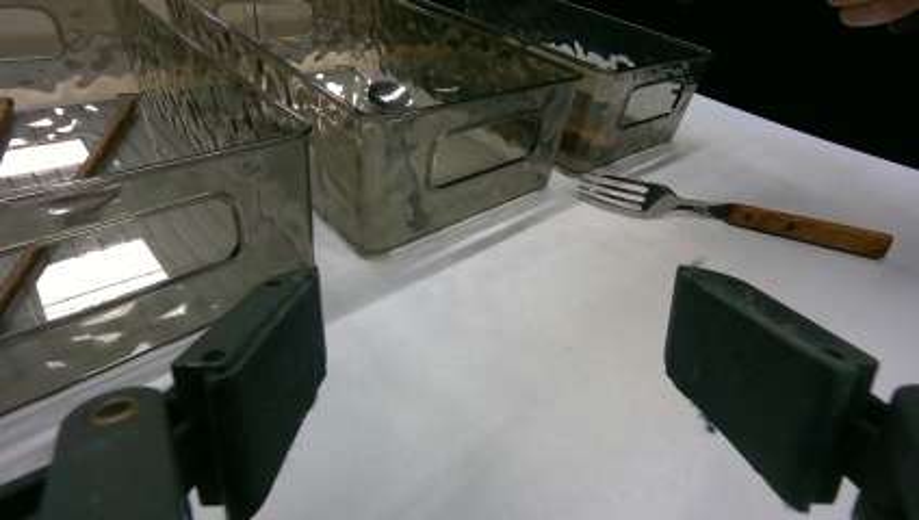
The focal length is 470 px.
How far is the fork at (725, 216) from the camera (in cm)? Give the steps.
True span ≈ 20.4 cm
Edge pixels: (578, 186), (888, 250)
Apparent span = √((888 - 578)² + (250 - 186)²) = 317 px
Distance from the camera = focal length × true span / apparent span = 470 × 20.4 / 317 = 30.2 cm
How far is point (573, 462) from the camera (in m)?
0.169
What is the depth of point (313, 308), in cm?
9.1
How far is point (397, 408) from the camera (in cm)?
17.7
